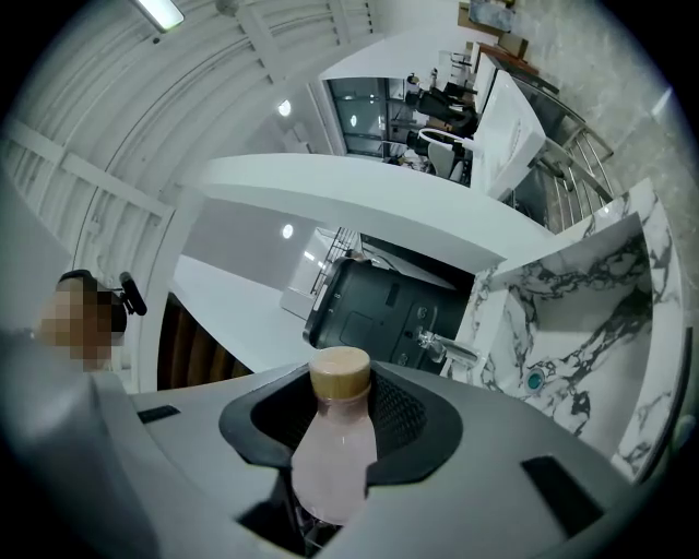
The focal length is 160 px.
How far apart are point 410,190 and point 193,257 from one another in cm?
373.0

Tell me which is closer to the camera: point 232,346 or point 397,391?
point 397,391

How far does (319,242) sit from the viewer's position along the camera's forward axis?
5.19 meters

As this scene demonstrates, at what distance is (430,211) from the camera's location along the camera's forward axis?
1.548ft

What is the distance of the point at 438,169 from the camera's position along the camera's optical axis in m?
1.38

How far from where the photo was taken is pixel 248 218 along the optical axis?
3252 millimetres

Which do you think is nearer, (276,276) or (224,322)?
(224,322)

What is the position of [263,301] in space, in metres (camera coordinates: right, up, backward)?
(-1.053, -0.249, -1.975)

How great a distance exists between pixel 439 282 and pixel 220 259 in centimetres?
382.2

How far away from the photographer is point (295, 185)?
59.9 cm

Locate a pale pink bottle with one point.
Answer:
[332, 447]

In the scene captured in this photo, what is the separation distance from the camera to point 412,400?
0.198 feet

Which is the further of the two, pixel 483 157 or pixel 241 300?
pixel 241 300

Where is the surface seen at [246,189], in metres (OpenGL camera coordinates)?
(-0.519, 0.481, -0.717)

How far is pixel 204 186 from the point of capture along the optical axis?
0.84 metres

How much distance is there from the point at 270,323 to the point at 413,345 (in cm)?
114.4

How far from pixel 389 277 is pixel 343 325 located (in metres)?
0.32

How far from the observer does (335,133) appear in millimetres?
4809
